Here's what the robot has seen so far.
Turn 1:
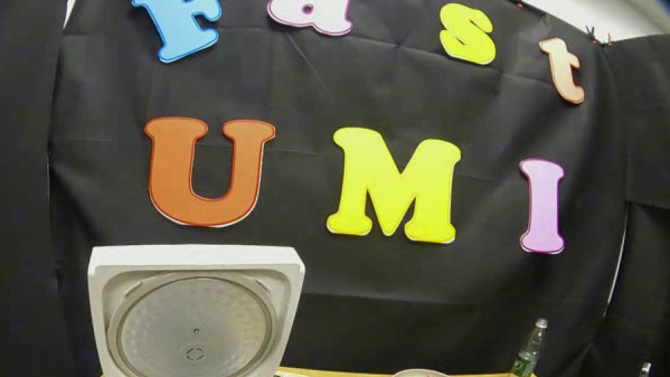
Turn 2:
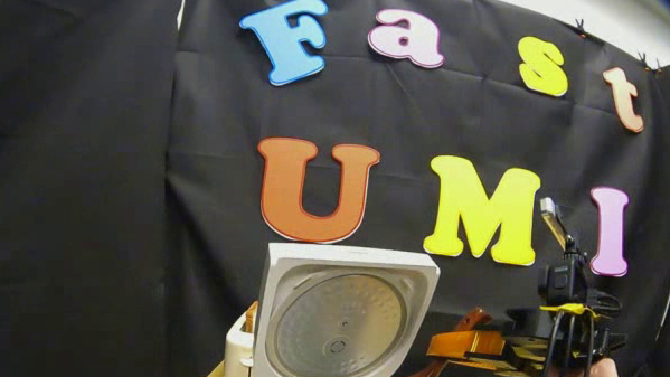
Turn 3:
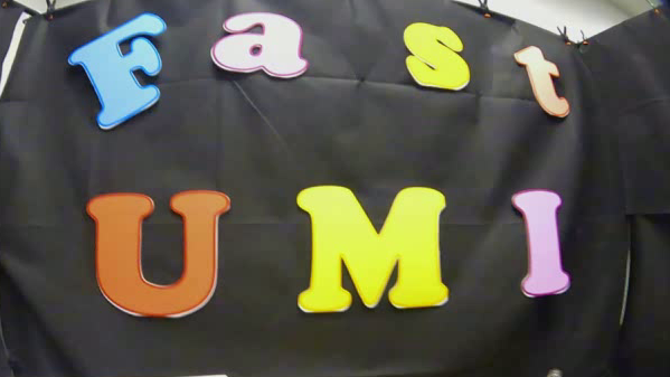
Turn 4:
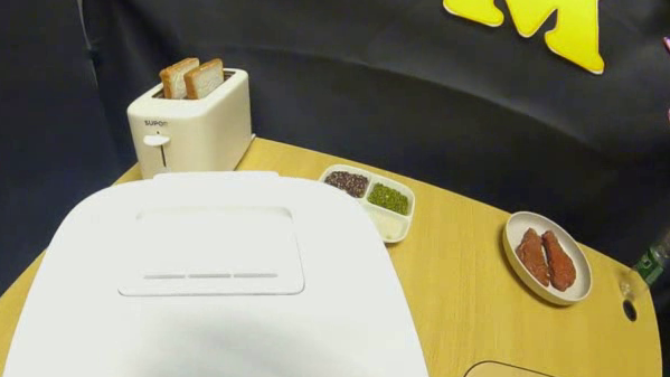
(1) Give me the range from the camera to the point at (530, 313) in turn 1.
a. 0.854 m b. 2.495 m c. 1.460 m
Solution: a
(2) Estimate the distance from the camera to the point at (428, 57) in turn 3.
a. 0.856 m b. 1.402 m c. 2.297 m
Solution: a
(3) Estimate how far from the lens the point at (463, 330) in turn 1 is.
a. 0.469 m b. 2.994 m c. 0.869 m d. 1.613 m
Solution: c
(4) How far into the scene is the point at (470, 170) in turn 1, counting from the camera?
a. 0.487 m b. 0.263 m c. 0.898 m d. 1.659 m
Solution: c
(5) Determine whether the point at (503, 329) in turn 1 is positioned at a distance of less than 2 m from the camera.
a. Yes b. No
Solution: a
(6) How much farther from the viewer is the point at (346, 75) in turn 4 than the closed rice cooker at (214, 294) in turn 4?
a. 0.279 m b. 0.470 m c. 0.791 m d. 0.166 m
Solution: b
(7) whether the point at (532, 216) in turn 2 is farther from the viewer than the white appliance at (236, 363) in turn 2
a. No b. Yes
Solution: b
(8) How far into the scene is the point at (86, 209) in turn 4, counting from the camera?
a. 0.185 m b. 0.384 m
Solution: a
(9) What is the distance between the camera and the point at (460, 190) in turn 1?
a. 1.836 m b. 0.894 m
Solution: b
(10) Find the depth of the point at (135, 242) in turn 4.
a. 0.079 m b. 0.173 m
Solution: b
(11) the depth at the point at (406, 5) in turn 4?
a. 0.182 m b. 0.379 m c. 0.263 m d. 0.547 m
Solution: d
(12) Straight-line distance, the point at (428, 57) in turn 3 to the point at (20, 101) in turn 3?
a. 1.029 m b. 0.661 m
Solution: a
